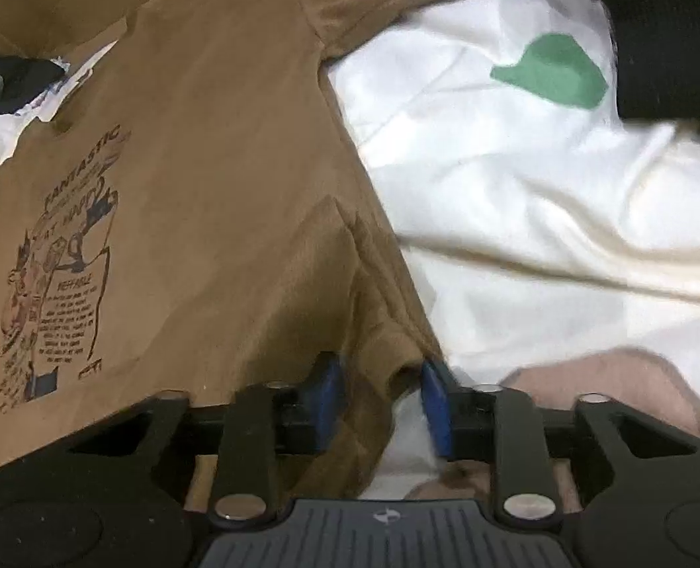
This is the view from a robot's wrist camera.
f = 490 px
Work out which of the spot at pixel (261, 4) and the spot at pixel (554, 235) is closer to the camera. spot at pixel (554, 235)
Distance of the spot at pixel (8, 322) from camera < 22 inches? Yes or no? Yes
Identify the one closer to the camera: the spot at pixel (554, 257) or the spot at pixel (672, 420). spot at pixel (672, 420)
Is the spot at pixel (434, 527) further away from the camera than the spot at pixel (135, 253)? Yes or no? No
